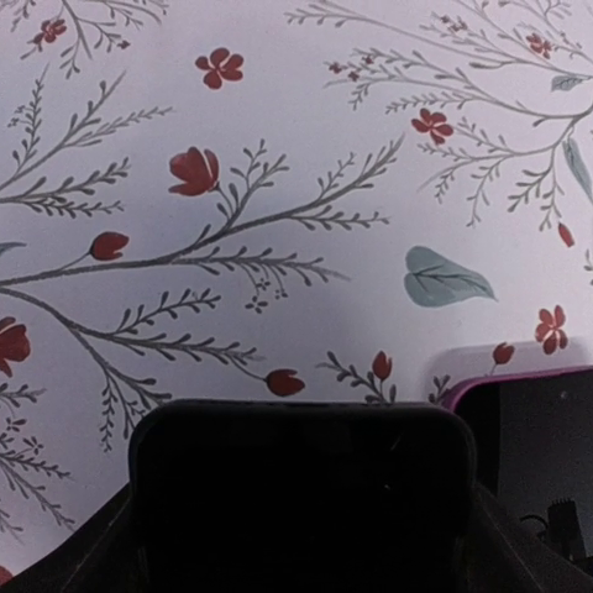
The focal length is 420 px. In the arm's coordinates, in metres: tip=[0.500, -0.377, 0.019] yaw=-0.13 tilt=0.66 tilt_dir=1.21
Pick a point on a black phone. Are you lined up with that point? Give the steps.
Black phone: pixel (260, 497)
Where the gripper would land if it went straight down: (300, 504)
Error right in the image ≈ -0.009 m
Error up in the image ≈ 0.003 m
Image right, in the arm's axes = (cos(yaw), sin(yaw)) = (cos(-0.13), sin(-0.13)) = (0.992, -0.130)
Image up, in the arm's axes = (-sin(yaw), cos(yaw)) = (0.130, 0.992)
Move = error right × image right + error up × image up = -0.009 × (0.992, -0.130) + 0.003 × (0.130, 0.992) = (-0.009, 0.004) m
New position = tip + move = (0.500, -0.377) + (-0.009, 0.004) = (0.491, -0.373) m
Length of the move = √((-0.009)² + 0.004²) = 0.010 m
Lined up (within 0.02 m)? 0.010 < 0.02, so yes
